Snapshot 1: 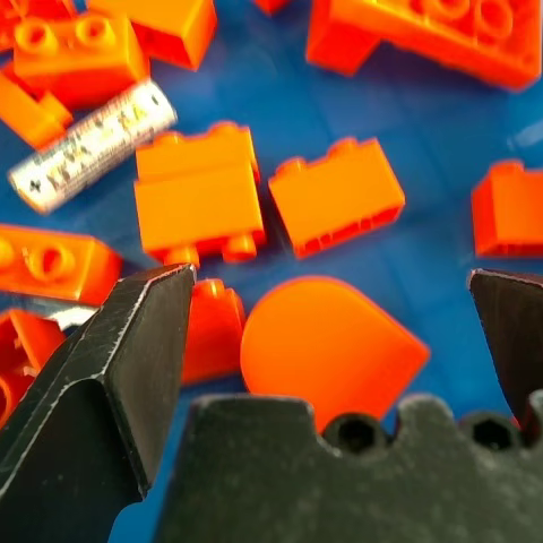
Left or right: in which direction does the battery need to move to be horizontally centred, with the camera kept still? Right.
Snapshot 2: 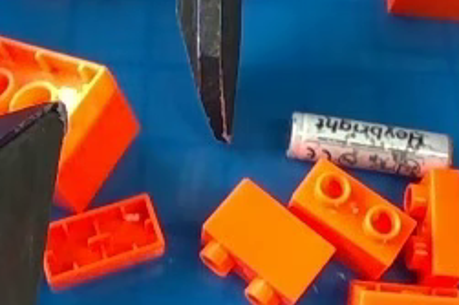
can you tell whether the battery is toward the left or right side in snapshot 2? Right.
